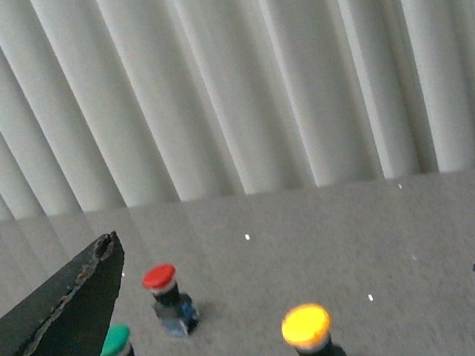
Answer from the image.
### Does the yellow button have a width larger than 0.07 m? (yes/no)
no

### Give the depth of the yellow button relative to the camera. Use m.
Looks like 0.330 m.

